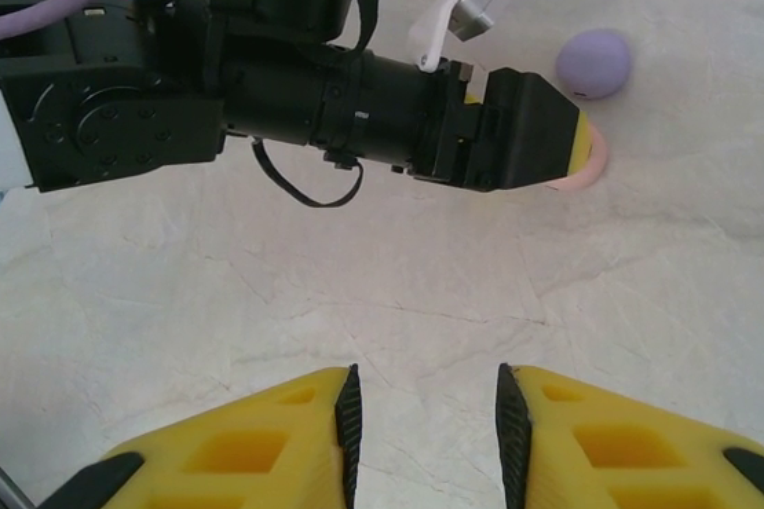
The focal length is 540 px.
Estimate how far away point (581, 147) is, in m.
0.302
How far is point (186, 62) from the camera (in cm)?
23.8
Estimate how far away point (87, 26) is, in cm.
21.4
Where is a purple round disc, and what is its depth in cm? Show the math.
Position in the image: (595, 63)
Edge pixels: (556, 64), (631, 64)
Size in pixels = 631 − 556 = 75 px
Physical size ≈ 4.9 cm
Depth = focal length × physical size ÷ size in pixels = 540 × 4.9 ÷ 75 = 35.3 cm
